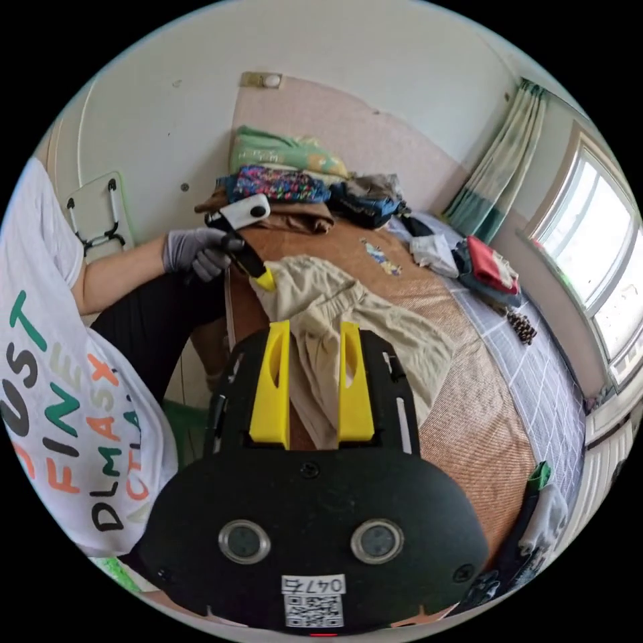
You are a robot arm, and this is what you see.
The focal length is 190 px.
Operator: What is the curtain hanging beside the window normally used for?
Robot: It is normally used to block light and give privacy.
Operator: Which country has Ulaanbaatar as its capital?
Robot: Mongolia
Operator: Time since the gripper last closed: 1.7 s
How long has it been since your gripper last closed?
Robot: It has been 1.7 seconds since my gripper last closed.
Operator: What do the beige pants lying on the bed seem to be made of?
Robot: They seem to be made of fabric.
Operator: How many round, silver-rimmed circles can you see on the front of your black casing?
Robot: There are two round, silver-rimmed circles.
Operator: Compute the norm of the vector from point (183, 213) to the mat at (482, 429). In cm, please.
Robot: Approx. 174.9cm
